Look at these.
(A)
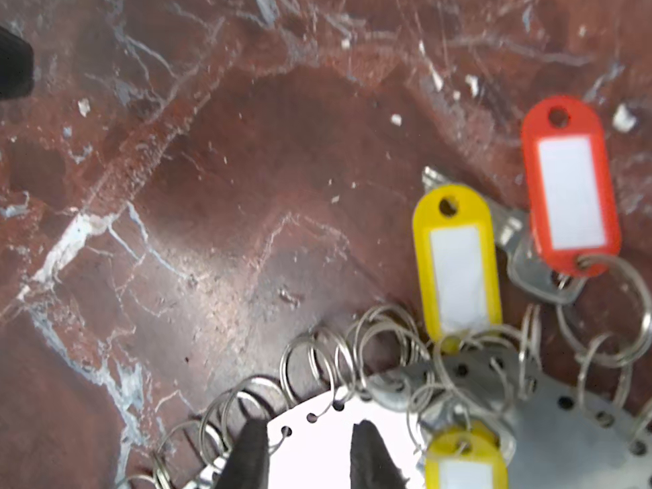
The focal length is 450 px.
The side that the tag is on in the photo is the right.
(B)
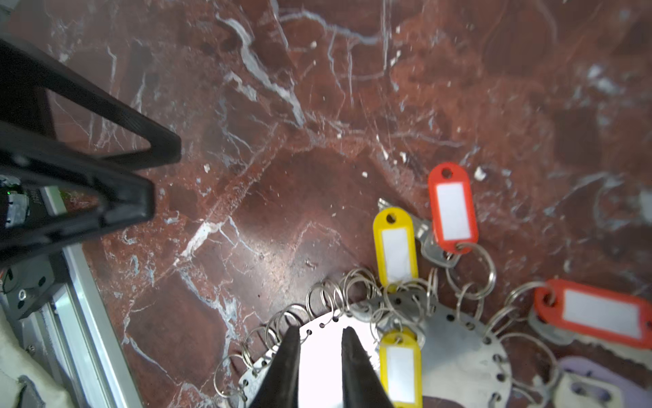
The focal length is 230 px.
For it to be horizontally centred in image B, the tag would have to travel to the left.
